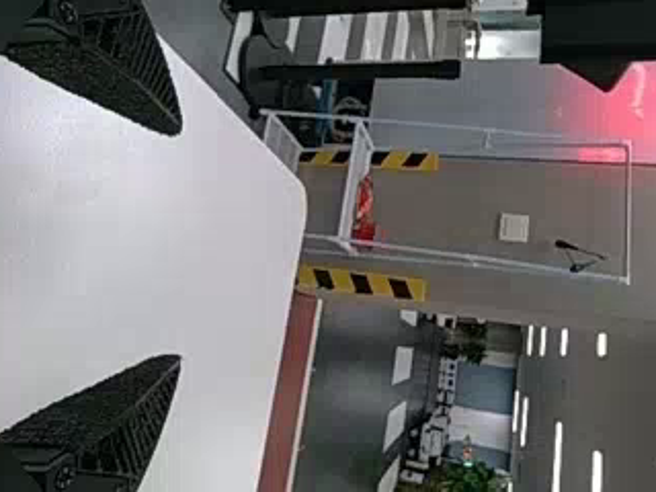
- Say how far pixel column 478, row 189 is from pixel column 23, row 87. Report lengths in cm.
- 201.7 cm.
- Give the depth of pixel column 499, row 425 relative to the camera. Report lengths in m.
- 13.004 m.
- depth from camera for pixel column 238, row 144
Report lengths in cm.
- 40.6 cm.
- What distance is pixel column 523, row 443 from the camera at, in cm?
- 1046.7 cm.
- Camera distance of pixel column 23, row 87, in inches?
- 8.8 in.
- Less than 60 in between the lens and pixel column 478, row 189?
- No.
